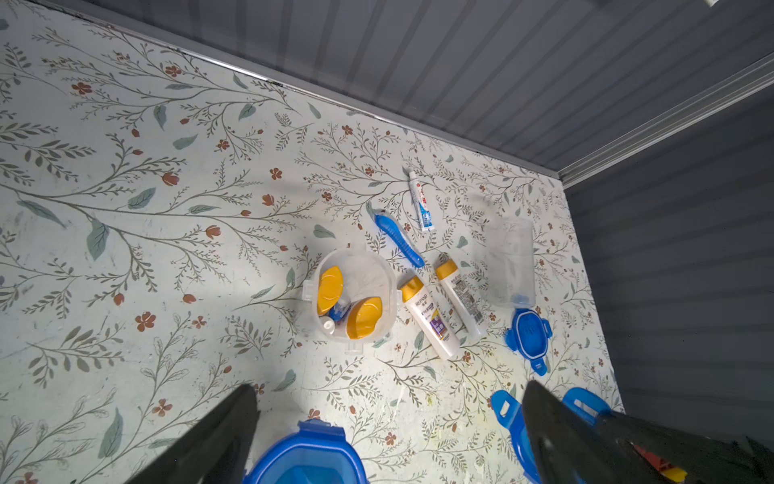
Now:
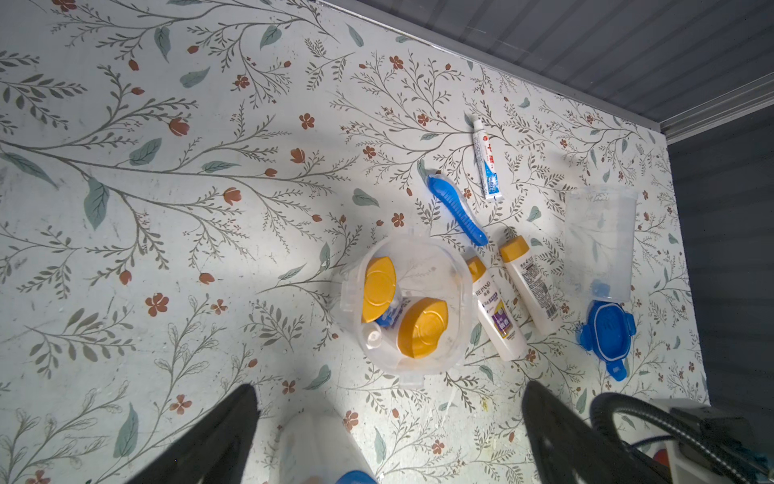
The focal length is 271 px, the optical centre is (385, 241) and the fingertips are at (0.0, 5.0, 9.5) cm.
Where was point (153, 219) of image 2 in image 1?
[146, 251]
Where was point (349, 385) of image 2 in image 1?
[312, 386]
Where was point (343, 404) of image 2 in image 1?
[307, 403]
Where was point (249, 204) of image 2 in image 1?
[227, 238]
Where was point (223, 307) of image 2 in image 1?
[202, 322]
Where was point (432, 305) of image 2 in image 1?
[370, 299]
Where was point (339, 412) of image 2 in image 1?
[303, 410]
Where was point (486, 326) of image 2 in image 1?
[426, 331]
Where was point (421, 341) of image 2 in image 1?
[363, 324]
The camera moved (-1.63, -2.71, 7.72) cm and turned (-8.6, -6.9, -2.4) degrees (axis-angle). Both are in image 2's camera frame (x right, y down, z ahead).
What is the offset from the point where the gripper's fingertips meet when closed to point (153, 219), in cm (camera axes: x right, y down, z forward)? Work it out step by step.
Match in image 1: (146, 251)
Lens distortion: small
Without the rotation = (146, 251) rotated by (8.6, 6.9, 2.4) degrees = (198, 203)
Shift in x = 198 - 153 = 45 px
Pixels from centre = 198 - 385 = -187 px
Depth = (focal length * move right - pixels from centre * move ahead) / shift = (271 * (-1.63) - (-187) * 7.72) / 45 = (-441.73 - (-1443.64)) / 45 = 1001.91 / 45 = 22.3 cm
Right of the camera = (x - centre x) * depth / focal length = (153 - 385) * 22.3 / 271 = -19.1 cm
Down from the camera = (y - centre y) * depth / focal length = (219 - 241) * 22.3 / 271 = -1.8 cm
From the fingertips = (right, down, depth) - fingertips = (-19.1, -1.8, 22.3) - (0.0, 5.0, 9.5) = (-19.1, -6.8, 12.8) cm
Would the fingertips close on that exact spot? no
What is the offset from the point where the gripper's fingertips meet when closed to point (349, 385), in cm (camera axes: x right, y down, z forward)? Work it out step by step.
Match in image 1: (312, 386)
Lens distortion: small
Without the rotation = (312, 386) rotated by (8.6, 6.9, 2.4) degrees = (345, 332)
Shift in y = 332 - 385 = -53 px
Pixels from centre = 332 - 241 = 91 px
Depth = (focal length * move down - pixels from centre * move ahead) / shift = (271 * (-2.71) - 91 * 7.72) / (-53) = (-734.41 - 702.52) / (-53) = -1436.93 / (-53) = 27.1 cm
Right of the camera: about -3.6 cm
Down from the camera: about 13.5 cm
From the fingertips = (right, down, depth) - fingertips = (-3.6, 13.5, 27.1) - (0.0, 5.0, 9.5) = (-3.6, 8.5, 17.6) cm
Would the fingertips close on that exact spot? no
